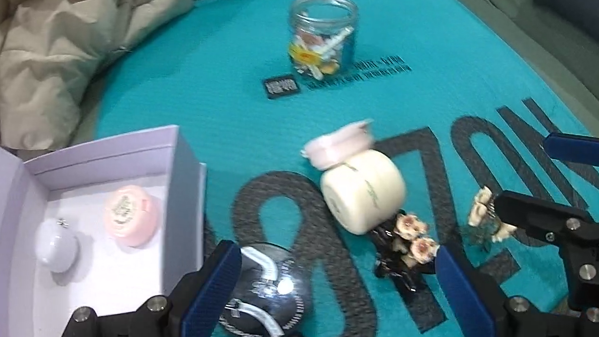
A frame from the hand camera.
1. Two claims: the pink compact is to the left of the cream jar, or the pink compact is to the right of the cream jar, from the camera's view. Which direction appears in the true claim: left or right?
Left
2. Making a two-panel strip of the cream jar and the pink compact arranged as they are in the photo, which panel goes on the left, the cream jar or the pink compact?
The pink compact
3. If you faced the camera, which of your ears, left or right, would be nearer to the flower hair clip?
Left
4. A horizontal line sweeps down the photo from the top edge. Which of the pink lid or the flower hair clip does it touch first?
The pink lid
